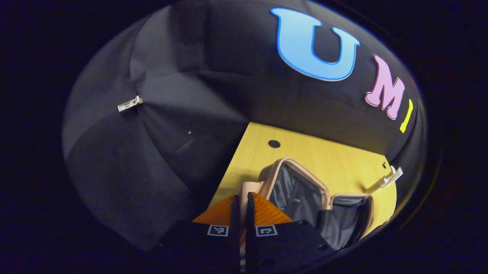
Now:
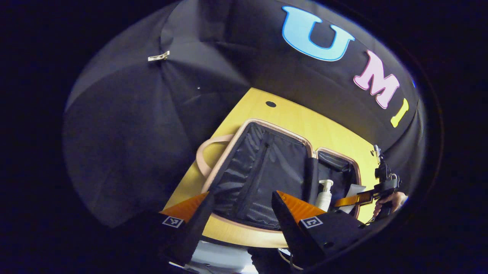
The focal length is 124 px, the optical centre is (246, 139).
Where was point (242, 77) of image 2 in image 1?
[237, 112]
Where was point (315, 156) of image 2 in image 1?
[330, 207]
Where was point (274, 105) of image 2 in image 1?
[278, 144]
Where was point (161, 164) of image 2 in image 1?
[166, 213]
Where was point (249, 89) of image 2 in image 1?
[247, 125]
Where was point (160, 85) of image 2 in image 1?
[143, 135]
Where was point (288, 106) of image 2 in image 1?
[294, 142]
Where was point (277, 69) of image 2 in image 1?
[278, 99]
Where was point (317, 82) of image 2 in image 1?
[326, 109]
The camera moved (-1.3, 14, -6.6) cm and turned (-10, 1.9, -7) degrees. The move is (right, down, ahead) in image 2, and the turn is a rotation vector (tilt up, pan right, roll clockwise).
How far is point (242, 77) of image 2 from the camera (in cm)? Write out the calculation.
Match in image 1: (237, 112)
Lens distortion: too large to triangulate
Estimated depth ≈ 60.0 cm
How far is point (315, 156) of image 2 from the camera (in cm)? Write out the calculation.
Match in image 1: (330, 207)
Lens distortion: too large to triangulate
Estimated depth ≈ 33.6 cm
